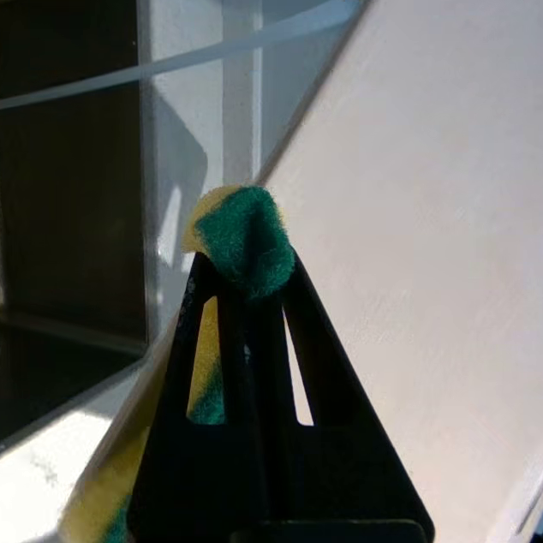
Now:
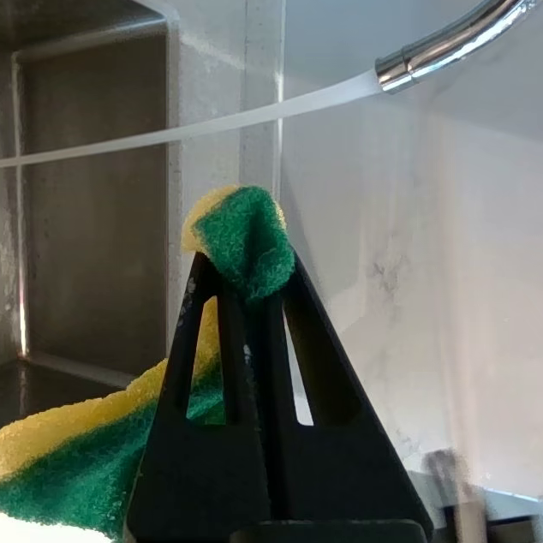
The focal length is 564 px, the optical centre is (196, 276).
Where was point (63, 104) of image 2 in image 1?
[29, 48]
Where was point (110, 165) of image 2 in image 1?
[81, 113]
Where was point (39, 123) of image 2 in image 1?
[5, 70]
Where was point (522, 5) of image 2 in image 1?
out of view
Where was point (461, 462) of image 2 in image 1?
hidden
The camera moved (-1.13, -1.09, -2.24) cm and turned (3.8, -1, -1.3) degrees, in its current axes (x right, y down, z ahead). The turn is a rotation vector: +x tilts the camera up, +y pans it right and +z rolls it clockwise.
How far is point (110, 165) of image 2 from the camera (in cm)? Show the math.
Match in image 1: (81, 113)
Lens distortion: small
Corrected for the turn = (81, 113) rotated by (-3.8, 1, 1.3) degrees = (96, 151)
Disparity in x = 96 - 110 = -14 px
Pixels from centre = 96 - 196 = -100 px
Depth = (focal length * move right - pixels from centre * move ahead) / disparity = (564 * (-1.13) - (-100) * (-2.24)) / (-14) = (-637.32 - 224) / (-14) = -861.32 / (-14) = 61.5 cm
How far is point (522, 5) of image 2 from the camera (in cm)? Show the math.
Match in image 1: out of view, so can't triangulate
Estimated depth ≈ 27.7 cm
